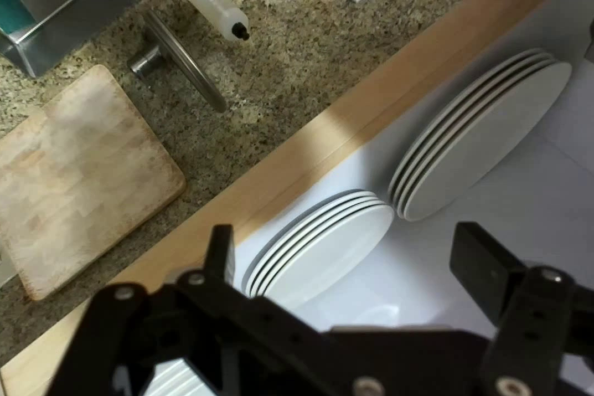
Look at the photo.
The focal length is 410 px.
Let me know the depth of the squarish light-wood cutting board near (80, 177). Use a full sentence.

The squarish light-wood cutting board near (80, 177) appears at a camera distance of 80.4 cm.

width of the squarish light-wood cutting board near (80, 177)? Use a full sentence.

The real-world width of the squarish light-wood cutting board near (80, 177) is close to 36.1 cm.

